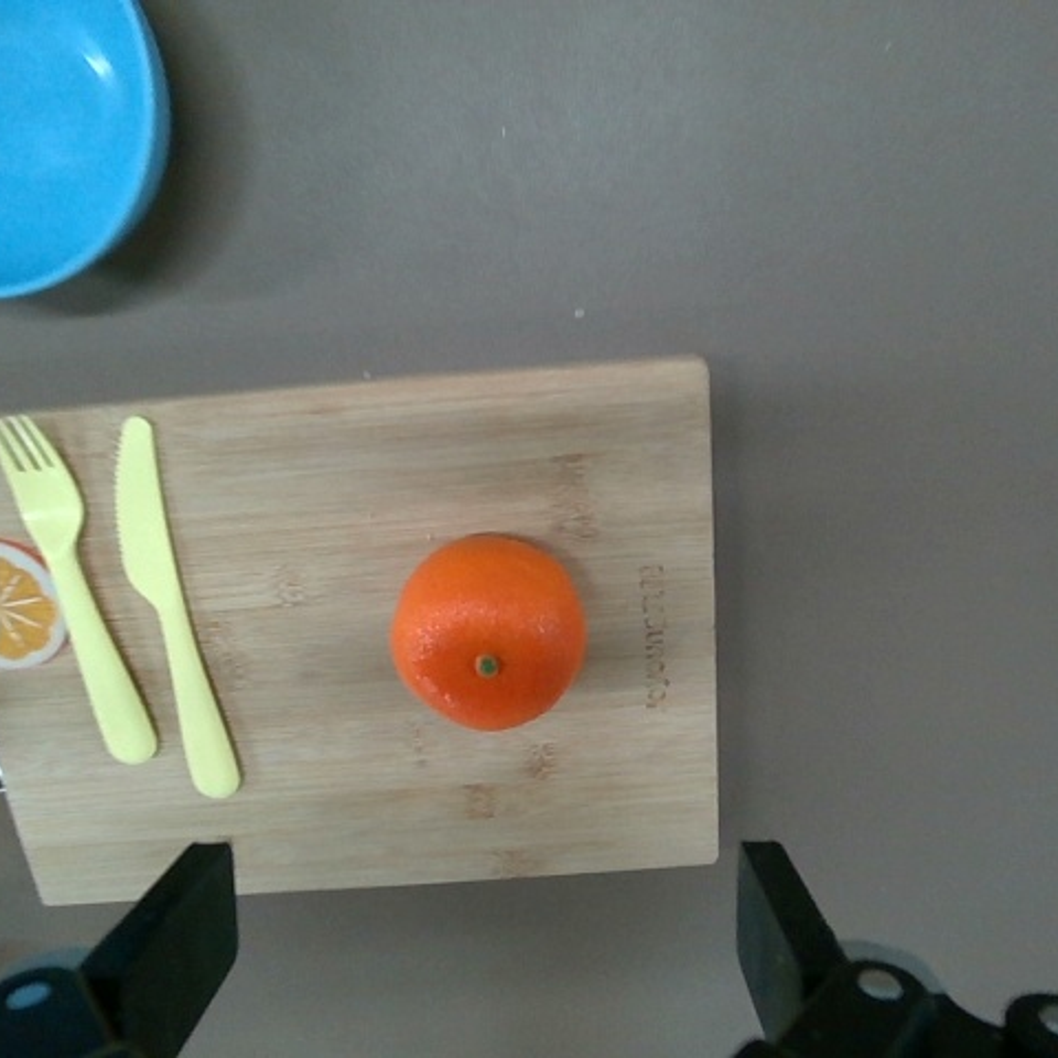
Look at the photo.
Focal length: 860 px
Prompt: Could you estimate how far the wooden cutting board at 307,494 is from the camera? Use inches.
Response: roughly 13.8 inches

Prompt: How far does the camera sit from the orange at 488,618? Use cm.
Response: roughly 31.0 centimeters

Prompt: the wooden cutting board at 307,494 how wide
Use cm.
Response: roughly 28.3 centimeters

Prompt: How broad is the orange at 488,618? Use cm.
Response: roughly 7.2 centimeters

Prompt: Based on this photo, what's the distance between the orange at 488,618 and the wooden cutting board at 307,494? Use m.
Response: roughly 0.098 meters

